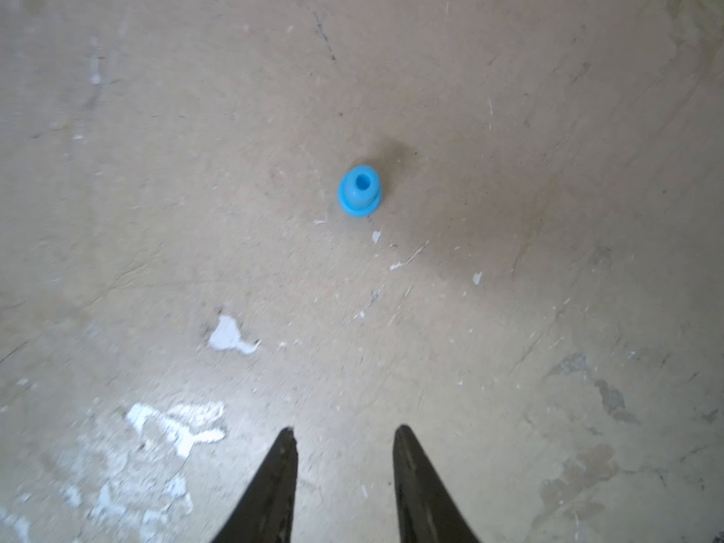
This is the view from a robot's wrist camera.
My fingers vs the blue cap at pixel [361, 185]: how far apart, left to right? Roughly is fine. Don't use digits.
Eight millimetres to the right
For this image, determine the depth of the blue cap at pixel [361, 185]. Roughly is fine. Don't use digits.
One hundred sixty-two millimetres
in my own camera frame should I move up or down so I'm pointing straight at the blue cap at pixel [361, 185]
Up
